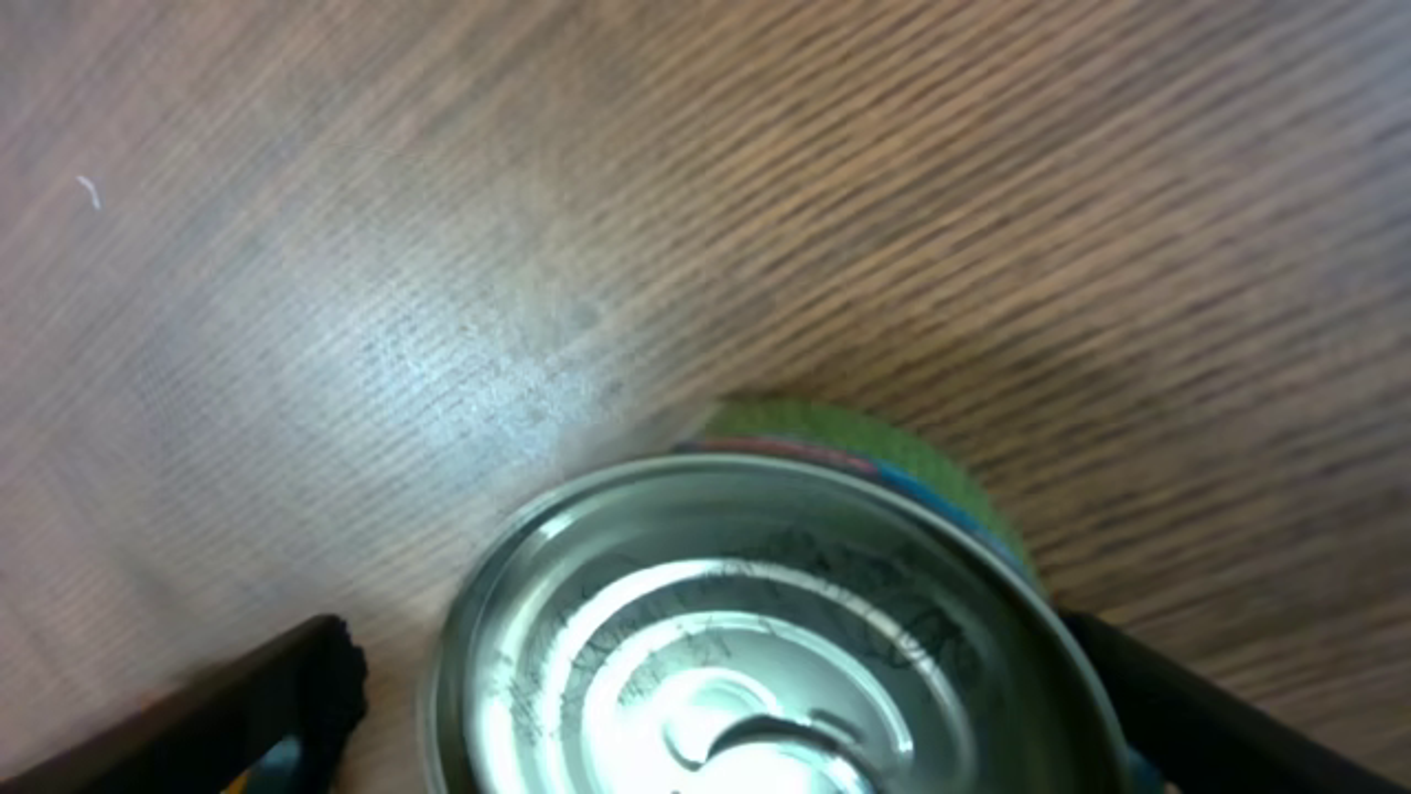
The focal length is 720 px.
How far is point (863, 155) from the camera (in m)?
0.091
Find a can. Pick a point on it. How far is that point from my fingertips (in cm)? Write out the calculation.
Where the fingertips would meet: at (699, 651), depth ≈ 9.5 cm
Can: at (752, 618), depth ≈ 7.3 cm
Ahead = object depth - fingertip depth = 7.3 - 9.5 = -2.2 cm
Right of the fingertips ≈ 0.6 cm
Down from the fingertips ≈ -1.1 cm
Total distance = sqrt(ahead^2 + right^2 + down^2) = sqrt((-2.2)^2 + 0.6^2 + (-1.1)^2) = 2.5 cm
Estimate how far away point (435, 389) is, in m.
0.114
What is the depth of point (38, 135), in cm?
12.4
